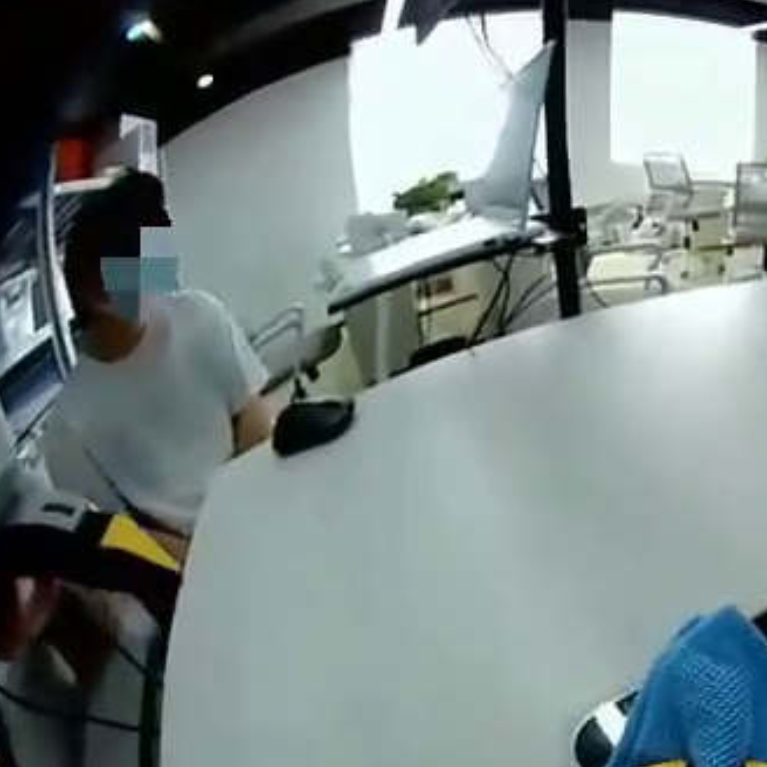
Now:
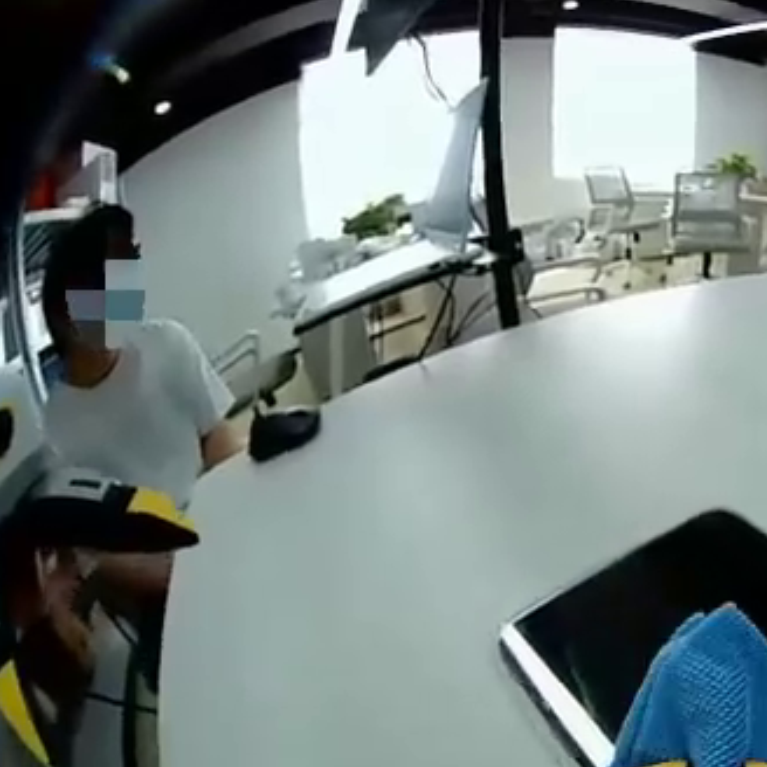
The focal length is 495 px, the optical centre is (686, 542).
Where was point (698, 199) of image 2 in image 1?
[758, 191]
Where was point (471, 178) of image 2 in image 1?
[532, 155]
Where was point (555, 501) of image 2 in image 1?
[623, 535]
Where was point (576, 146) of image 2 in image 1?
[633, 130]
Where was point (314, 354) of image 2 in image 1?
[359, 328]
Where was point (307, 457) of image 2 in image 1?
[335, 452]
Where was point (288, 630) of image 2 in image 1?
[299, 670]
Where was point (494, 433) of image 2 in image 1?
[549, 440]
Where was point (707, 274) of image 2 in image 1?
out of view
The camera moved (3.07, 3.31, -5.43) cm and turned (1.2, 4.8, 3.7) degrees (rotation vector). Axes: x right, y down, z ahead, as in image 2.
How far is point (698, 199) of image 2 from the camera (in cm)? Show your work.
In image 1: (758, 191)
Lens distortion: too large to triangulate
Estimated depth ≈ 289.7 cm
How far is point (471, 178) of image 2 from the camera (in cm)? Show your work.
In image 1: (532, 155)
Lens distortion: too large to triangulate
Estimated depth ≈ 47.6 cm
